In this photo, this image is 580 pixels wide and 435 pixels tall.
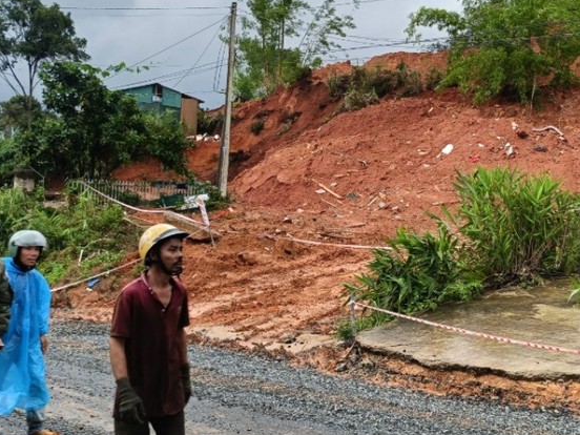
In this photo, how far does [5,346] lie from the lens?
5559 mm

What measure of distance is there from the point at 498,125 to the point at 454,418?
22.0 meters

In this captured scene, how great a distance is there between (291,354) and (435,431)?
3.19m

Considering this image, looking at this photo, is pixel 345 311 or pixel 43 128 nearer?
pixel 345 311

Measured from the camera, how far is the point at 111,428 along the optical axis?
5.80 m

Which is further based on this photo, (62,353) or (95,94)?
(95,94)

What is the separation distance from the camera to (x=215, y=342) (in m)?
9.74

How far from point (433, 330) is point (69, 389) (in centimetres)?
382

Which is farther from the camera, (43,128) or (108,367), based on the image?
(43,128)

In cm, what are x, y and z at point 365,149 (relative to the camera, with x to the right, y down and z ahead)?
(280, -252, 2831)

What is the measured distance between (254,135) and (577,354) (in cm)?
3038

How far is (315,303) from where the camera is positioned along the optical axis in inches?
451

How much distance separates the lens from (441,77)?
3219 cm

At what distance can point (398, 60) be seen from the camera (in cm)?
3746

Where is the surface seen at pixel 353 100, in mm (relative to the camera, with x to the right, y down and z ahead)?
(2778, -5103, 33142)

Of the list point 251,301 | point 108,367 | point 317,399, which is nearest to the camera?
point 317,399

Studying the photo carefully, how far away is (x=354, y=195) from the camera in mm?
24916

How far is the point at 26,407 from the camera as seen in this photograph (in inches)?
213

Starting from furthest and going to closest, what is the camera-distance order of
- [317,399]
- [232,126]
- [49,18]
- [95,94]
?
[49,18], [232,126], [95,94], [317,399]

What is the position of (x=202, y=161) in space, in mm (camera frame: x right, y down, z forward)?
(-3985, -2592, 35395)

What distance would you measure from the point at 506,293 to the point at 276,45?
3067 cm

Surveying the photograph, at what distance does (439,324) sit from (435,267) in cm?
143

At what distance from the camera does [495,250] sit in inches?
404
